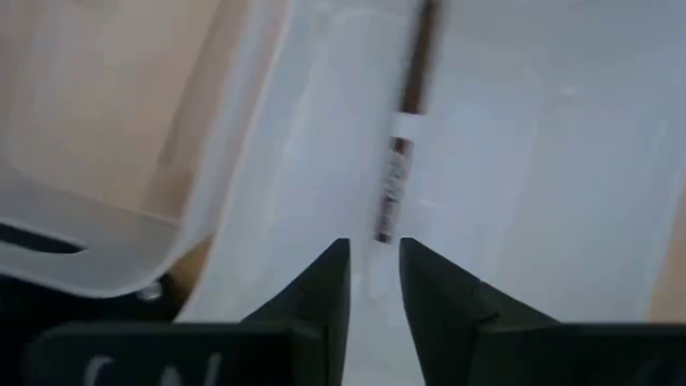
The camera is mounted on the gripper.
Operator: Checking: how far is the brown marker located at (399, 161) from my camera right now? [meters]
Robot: 0.187m or so.
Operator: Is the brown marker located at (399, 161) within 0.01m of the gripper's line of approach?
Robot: No
